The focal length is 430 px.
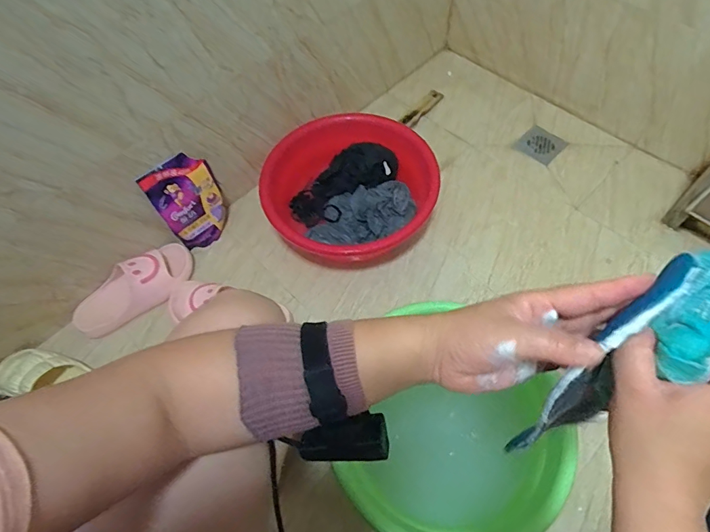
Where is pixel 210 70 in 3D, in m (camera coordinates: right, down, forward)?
(-0.272, -0.368, 0.802)

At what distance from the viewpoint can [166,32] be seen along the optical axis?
696mm

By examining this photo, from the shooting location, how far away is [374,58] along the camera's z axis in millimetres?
1100

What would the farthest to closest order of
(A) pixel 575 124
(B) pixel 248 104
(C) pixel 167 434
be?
(A) pixel 575 124
(B) pixel 248 104
(C) pixel 167 434

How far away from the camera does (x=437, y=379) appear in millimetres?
326

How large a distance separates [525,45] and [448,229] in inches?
21.73

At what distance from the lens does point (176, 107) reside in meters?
0.812

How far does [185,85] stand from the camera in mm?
795

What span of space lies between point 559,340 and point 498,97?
1.043 m

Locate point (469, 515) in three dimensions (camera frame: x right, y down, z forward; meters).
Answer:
(0.177, 0.387, 0.663)

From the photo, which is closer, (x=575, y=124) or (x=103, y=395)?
(x=103, y=395)

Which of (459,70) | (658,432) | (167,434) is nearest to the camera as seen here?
(658,432)

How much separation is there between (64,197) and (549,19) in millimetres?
1106

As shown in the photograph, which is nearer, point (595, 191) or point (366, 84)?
point (595, 191)

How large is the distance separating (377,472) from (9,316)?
721mm

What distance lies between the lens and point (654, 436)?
260 millimetres

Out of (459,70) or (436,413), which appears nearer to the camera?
(436,413)

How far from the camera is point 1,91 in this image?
24.79 inches

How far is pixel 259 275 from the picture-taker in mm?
927

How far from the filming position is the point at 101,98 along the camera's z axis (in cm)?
69.9

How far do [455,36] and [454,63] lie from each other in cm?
6.9

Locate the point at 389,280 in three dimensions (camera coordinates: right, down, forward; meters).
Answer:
(0.074, 0.031, 0.901)

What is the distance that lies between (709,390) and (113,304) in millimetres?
951
